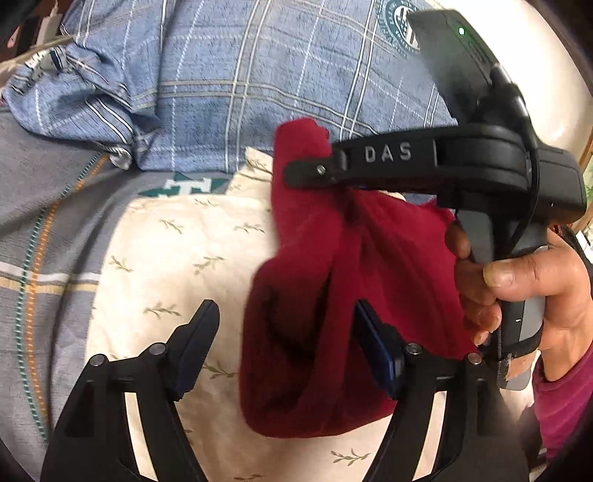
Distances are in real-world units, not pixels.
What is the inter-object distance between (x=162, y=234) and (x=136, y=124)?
6.08 inches

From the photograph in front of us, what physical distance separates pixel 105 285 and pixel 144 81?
21.8 centimetres

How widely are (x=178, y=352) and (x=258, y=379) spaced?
0.048 meters

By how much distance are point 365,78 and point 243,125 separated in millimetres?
181

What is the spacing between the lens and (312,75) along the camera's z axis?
22.9 centimetres

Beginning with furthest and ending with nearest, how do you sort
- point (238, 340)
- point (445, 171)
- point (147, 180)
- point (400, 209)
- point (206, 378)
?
1. point (400, 209)
2. point (147, 180)
3. point (238, 340)
4. point (206, 378)
5. point (445, 171)

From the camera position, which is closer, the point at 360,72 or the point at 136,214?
the point at 136,214

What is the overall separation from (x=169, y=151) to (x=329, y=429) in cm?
31.9

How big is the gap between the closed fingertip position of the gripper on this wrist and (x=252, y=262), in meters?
0.054

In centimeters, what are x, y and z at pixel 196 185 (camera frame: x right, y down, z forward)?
(-10.4, -6.5, 24.4)

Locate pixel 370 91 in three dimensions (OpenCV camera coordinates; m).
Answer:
(0.116, -0.209, 0.250)

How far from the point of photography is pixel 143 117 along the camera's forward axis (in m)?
0.197

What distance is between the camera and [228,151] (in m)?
0.272

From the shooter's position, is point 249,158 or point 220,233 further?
point 249,158

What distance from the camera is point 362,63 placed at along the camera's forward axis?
22.8 cm

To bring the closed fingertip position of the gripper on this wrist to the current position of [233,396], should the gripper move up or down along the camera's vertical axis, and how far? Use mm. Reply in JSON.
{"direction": "down", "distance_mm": 52}

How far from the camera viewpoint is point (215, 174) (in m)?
0.271

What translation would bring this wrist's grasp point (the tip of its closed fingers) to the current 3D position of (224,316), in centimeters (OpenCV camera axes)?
(-4.0, 1.3, 0.8)

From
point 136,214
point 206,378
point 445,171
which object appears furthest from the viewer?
point 136,214

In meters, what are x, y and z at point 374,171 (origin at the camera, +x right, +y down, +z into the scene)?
(0.033, -0.027, 0.078)

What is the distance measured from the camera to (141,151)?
223mm

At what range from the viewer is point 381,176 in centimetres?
7.8

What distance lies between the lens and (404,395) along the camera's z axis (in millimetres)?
52

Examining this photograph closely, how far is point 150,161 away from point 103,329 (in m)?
0.214

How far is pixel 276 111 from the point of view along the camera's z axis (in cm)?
24.1

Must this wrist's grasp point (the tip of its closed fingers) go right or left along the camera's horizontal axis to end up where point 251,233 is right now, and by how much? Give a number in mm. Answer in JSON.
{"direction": "left", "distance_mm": 29}

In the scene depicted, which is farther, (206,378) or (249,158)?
(249,158)
